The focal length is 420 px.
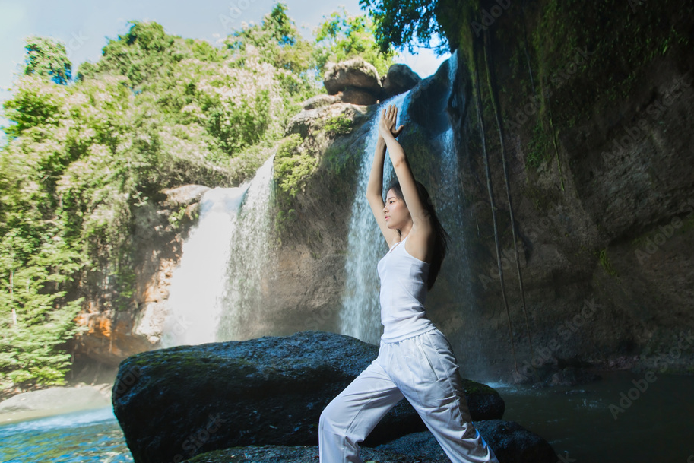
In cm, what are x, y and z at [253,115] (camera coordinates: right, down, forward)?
(-445, -549, 1992)

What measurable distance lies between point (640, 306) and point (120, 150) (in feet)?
57.0

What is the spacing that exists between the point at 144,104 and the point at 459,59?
1468 centimetres

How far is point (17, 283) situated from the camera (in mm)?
14570

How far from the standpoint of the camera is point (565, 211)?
7735 mm

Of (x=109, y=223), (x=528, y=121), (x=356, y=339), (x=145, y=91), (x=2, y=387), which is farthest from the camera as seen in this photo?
(x=145, y=91)

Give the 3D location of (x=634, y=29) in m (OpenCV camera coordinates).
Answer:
(3.87, -2.73, 5.74)

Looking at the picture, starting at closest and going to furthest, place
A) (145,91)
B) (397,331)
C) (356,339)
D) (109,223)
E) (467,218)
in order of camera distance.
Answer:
1. (397,331)
2. (356,339)
3. (467,218)
4. (109,223)
5. (145,91)

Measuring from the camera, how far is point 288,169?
42.6 ft

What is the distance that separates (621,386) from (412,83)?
11033 mm

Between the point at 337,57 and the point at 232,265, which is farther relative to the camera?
the point at 337,57

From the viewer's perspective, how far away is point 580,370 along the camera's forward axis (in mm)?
7913

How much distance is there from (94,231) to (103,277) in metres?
1.85

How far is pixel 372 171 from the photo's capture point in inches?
95.8

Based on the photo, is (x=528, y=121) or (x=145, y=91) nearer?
(x=528, y=121)

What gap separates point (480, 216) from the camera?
30.7ft

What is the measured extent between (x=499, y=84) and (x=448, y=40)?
9.23 ft

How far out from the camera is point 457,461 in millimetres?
1693

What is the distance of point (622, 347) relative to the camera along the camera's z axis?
331 inches

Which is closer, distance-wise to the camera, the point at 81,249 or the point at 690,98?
the point at 690,98

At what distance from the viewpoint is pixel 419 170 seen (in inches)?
404

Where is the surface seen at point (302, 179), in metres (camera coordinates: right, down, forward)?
(-1.36, -1.56, 12.65)

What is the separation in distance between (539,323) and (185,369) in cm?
798
